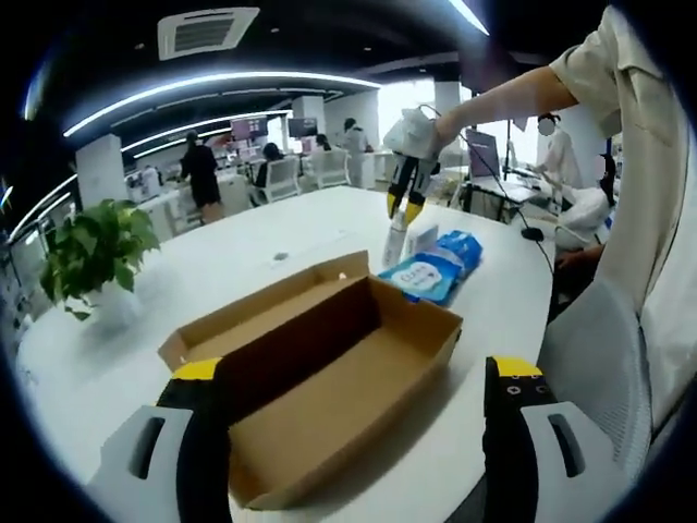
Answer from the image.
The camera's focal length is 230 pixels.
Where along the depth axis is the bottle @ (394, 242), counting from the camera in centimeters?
I'd say 43.5 centimeters.

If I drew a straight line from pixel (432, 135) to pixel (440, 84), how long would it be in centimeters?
roughly 541.4 centimeters

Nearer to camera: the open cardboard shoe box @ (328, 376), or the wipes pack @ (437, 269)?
The open cardboard shoe box is nearer the lens.

